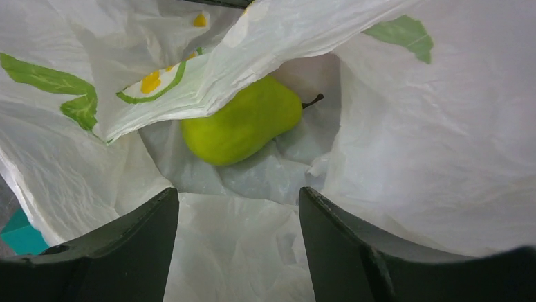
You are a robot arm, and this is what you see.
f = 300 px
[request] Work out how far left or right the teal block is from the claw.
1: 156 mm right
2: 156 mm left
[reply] 2
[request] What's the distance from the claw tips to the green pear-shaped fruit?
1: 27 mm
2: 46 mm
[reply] 2
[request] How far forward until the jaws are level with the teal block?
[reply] 9 mm
